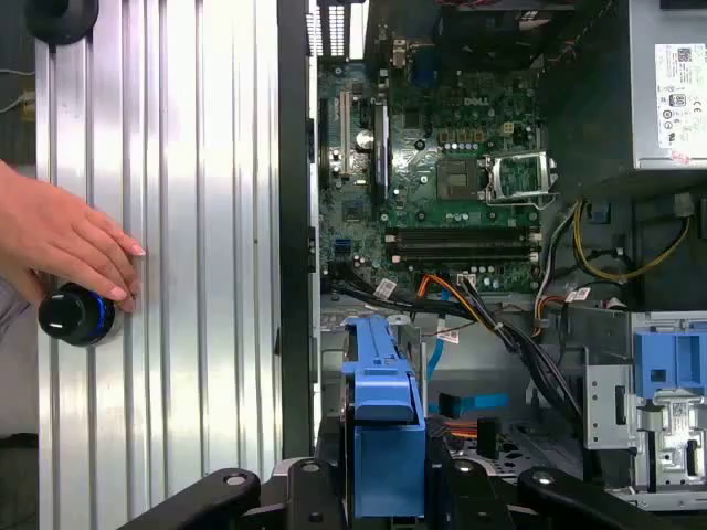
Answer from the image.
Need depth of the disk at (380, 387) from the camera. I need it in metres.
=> ~0.137 metres
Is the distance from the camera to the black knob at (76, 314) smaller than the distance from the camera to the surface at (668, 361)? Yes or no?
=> no
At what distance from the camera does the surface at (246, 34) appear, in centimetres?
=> ~47.5 centimetres
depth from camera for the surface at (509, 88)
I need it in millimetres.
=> ~458 millimetres
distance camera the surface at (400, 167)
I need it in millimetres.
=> ~458 millimetres
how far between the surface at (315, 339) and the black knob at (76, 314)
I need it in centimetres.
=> ~26.3 centimetres
